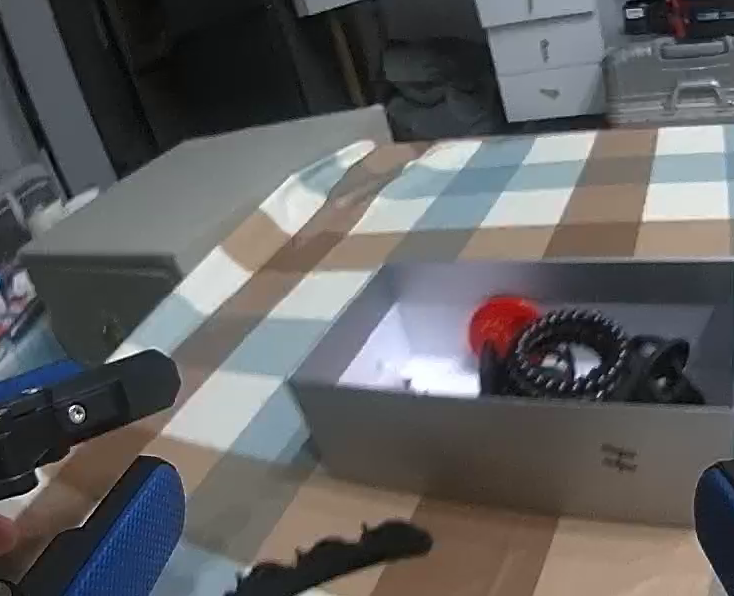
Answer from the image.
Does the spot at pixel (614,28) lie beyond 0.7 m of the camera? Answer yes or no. yes
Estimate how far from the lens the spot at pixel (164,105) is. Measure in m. ~2.46 m
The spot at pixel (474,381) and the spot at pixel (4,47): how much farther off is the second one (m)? ~2.29 m
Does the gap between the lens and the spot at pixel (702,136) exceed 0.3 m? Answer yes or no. yes
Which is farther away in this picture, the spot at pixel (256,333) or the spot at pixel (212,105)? the spot at pixel (212,105)
